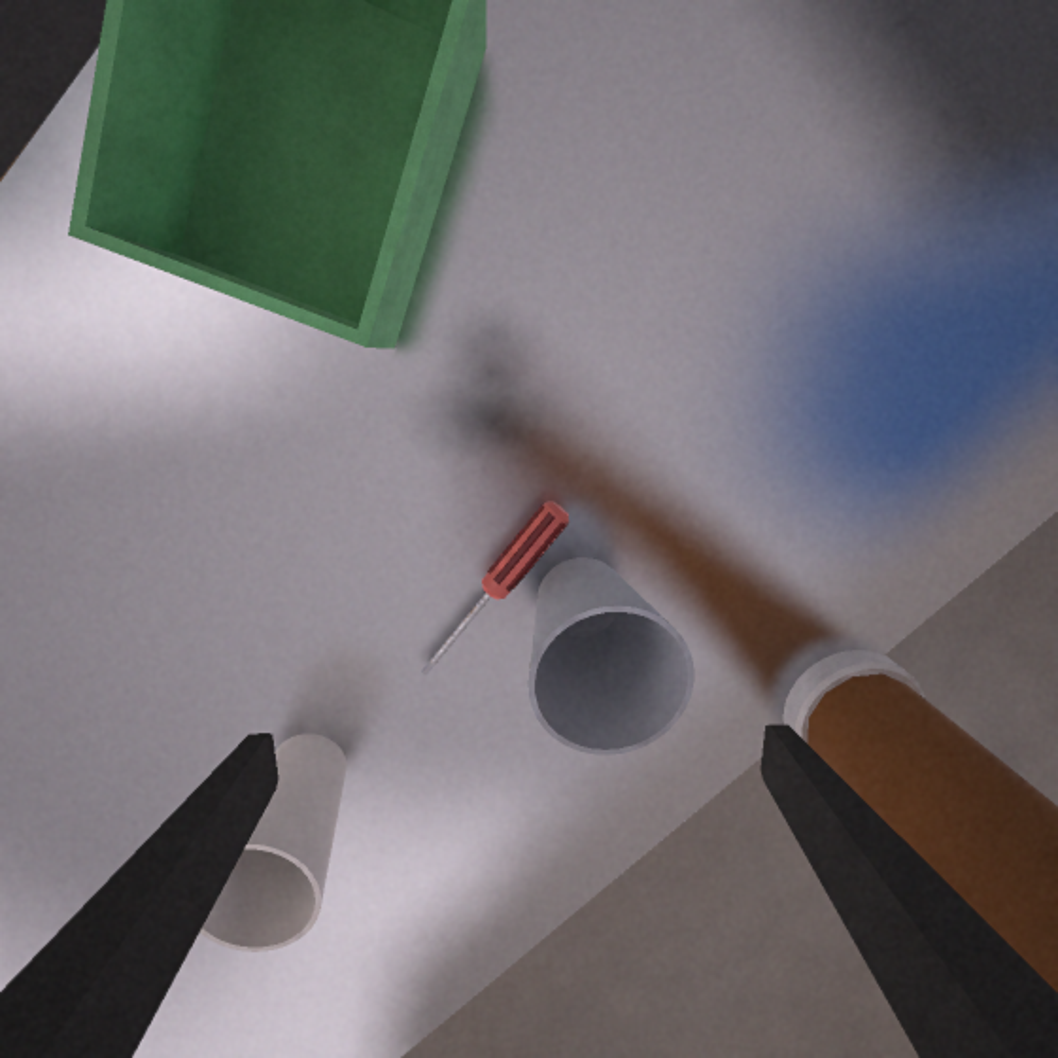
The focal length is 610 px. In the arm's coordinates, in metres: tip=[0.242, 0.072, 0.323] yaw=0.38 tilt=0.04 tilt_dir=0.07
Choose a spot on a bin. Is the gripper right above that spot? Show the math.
Bin: at (280, 148)
Spot straight below the gripper: (500, 484)
Offset right in the picture: about -0.107 m
Offset up in the picture: about 0.174 m
Picture right, in the arm's axes = (cos(yaw), sin(yaw)) = (cos(0.38), sin(0.38)) = (0.929, 0.371)
Picture up, in the arm's axes = (-sin(yaw), cos(yaw)) = (-0.371, 0.929)
Move = offset right * picture right + offset up * picture up = -0.107 * (0.929, 0.371) + 0.174 * (-0.371, 0.929) = (-0.164, 0.122) m
Goal = tip + move = (0.242, 0.072) + (-0.164, 0.122) = (0.078, 0.194) m
Distance to move = sqrt((-0.164)^2 + 0.122^2) = 0.204 m
Lined up (within 0.02 m)? 0.204 >= 0.02, so no
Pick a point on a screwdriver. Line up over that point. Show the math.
Screwdriver: at (512, 563)
Spot straight below the gripper: (500, 484)
Offset right in the picture: about 0.006 m
Offset up in the picture: about -0.043 m
Picture right, in the arm's axes = (cos(yaw), sin(yaw)) = (cos(0.38), sin(0.38)) = (0.929, 0.371)
Picture up, in the arm's axes = (-sin(yaw), cos(yaw)) = (-0.371, 0.929)
Move = offset right * picture right + offset up * picture up = 0.006 * (0.929, 0.371) + (-0.043) * (-0.371, 0.929) = (0.022, -0.038) m
Goal = tip + move = (0.242, 0.072) + (0.022, -0.038) = (0.264, 0.034) m
Distance to move = sqrt(0.022^2 + (-0.038)^2) = 0.044 m
Lined up before moving (within 0.02 m)? 0.044 >= 0.02, so no
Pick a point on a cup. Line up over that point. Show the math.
Cup: at (605, 662)
Spot straight below the gripper: (500, 484)
Offset right in the picture: about 0.061 m
Offset up in the picture: about -0.102 m
Picture right, in the arm's axes = (cos(yaw), sin(yaw)) = (cos(0.38), sin(0.38)) = (0.929, 0.371)
Picture up, in the arm's axes = (-sin(yaw), cos(yaw)) = (-0.371, 0.929)
Move = offset right * picture right + offset up * picture up = 0.061 * (0.929, 0.371) + (-0.102) * (-0.371, 0.929) = (0.095, -0.072) m
Goal = tip + move = (0.242, 0.072) + (0.095, -0.072) = (0.337, 0.000) m
Distance to move = sqrt(0.095^2 + (-0.072)^2) = 0.119 m
Lined up before moving (within 0.02 m)? 0.119 >= 0.02, so no
